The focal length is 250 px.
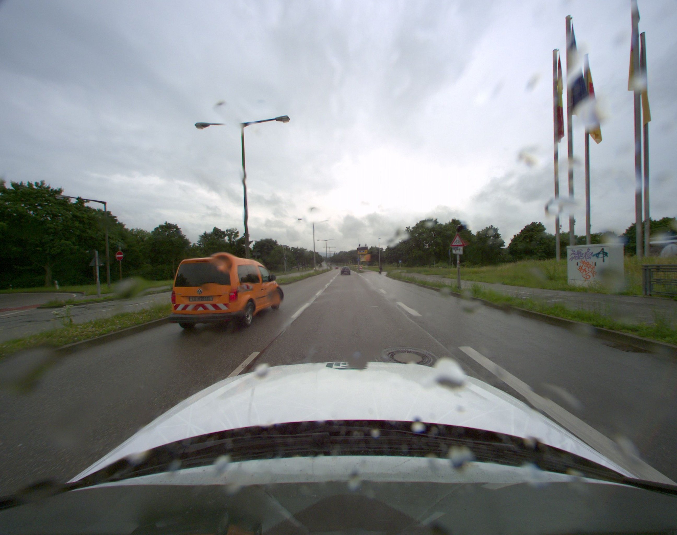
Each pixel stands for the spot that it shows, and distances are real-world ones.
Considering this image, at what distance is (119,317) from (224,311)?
3.83 metres

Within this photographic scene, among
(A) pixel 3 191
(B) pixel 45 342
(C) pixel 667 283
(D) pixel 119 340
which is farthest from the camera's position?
(A) pixel 3 191

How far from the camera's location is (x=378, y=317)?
722 cm

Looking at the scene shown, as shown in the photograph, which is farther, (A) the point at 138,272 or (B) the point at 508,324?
(A) the point at 138,272

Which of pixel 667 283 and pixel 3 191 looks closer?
pixel 667 283

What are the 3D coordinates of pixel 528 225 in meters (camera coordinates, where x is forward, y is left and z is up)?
(67.33, -49.22, 10.52)

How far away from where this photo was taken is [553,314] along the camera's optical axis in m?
6.74

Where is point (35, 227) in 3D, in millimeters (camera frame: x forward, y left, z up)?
(31127, 37783, 4616)

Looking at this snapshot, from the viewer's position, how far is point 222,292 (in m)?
5.32

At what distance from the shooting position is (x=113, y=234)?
39016mm

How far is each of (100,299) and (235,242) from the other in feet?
164

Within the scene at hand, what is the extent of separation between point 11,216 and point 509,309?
5177cm

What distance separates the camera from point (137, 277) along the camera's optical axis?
49.0 m

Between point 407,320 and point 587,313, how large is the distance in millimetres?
4257

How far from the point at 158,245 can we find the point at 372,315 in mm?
60521

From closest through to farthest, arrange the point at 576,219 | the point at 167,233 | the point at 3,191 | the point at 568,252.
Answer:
the point at 568,252, the point at 576,219, the point at 3,191, the point at 167,233

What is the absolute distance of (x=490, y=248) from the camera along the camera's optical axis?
67.4 meters

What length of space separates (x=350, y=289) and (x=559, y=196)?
71.0ft

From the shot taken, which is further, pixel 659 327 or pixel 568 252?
pixel 568 252

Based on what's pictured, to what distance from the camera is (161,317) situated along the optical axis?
489 cm

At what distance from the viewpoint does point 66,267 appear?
4502 cm

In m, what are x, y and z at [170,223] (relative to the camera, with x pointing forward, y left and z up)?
(51.37, 35.12, 8.46)

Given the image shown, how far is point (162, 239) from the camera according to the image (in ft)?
162
